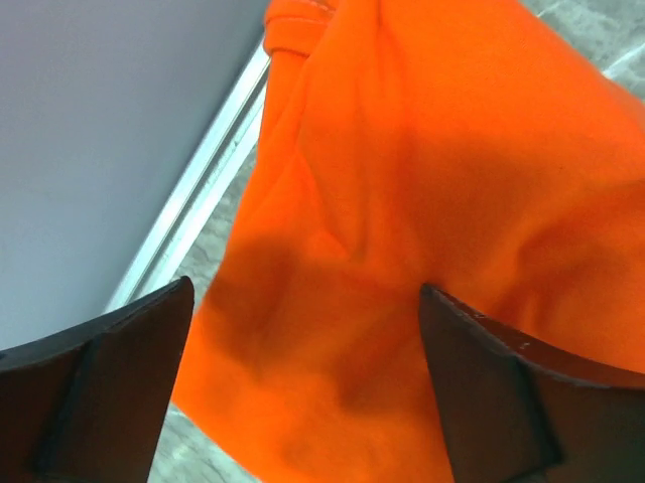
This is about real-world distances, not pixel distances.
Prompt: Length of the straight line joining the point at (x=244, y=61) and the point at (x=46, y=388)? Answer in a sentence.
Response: The distance is about 16.4 cm.

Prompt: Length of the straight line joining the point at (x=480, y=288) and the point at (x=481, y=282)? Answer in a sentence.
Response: The distance is about 0.2 cm.

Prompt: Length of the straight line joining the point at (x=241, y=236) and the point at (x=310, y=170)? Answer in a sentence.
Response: The distance is about 3.7 cm.

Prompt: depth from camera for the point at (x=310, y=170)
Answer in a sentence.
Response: It's about 14.9 cm away.

